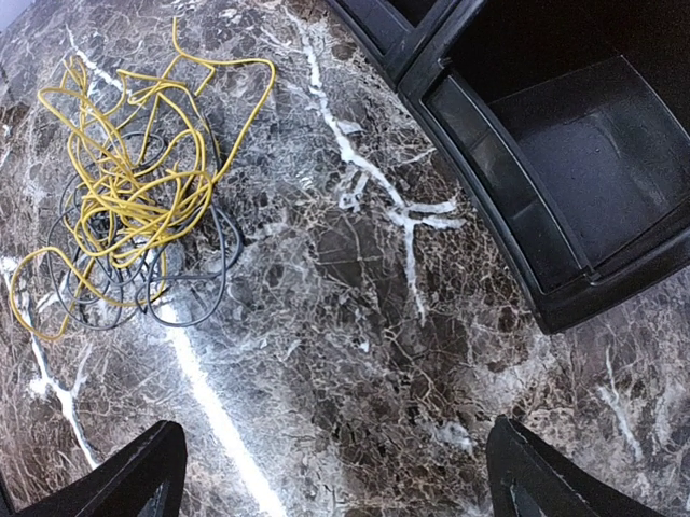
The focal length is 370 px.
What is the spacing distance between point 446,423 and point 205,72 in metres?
0.25

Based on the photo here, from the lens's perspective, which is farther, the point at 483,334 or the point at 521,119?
the point at 521,119

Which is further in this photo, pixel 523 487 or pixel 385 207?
pixel 385 207

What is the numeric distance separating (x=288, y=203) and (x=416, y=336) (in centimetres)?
8.6

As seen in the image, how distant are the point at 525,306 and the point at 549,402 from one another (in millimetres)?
44

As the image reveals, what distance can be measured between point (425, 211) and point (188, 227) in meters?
0.11

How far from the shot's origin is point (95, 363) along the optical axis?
172 millimetres

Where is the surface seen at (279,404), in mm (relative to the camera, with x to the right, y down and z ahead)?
(-24, 63, 152)

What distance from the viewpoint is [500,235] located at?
0.12 meters

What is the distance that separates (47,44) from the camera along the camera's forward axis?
295 millimetres

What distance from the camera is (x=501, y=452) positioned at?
8.6 centimetres

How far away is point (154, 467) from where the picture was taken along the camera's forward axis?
7.5 cm

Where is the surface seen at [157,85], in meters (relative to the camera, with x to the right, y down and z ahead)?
(-0.110, -0.108, 0.194)

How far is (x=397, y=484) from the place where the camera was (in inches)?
5.29

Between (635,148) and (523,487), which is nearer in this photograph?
(523,487)

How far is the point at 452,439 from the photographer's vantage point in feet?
0.45

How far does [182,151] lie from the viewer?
0.650 feet
